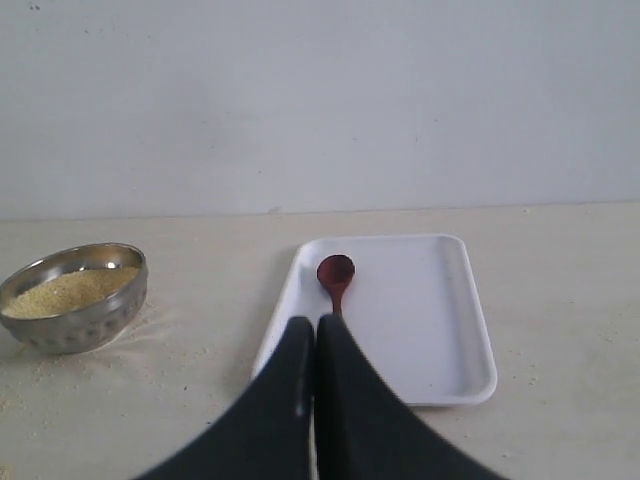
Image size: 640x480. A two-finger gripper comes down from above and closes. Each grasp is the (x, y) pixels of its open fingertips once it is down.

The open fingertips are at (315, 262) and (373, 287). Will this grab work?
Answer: Yes

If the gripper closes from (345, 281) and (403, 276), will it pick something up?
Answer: No

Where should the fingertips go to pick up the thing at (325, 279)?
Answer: [[308, 283], [364, 277]]

